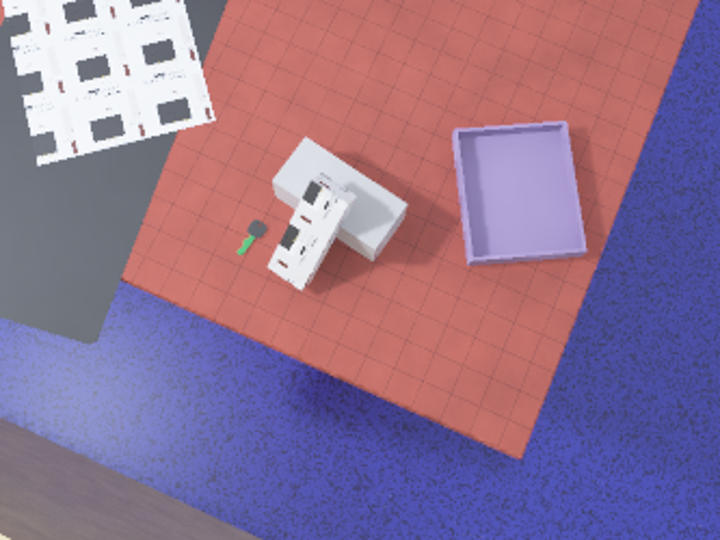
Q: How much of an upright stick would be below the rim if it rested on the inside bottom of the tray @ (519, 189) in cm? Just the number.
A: 2.0
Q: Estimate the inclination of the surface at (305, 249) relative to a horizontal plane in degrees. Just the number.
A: 45
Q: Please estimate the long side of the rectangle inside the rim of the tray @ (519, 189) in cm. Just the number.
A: 15.1
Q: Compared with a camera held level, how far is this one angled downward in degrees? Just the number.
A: 77
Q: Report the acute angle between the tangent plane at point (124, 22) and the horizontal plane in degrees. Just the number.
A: 0
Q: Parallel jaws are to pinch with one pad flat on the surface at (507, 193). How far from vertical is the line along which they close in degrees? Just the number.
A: 0
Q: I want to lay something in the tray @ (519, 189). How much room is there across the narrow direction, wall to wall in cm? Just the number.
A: 12.6
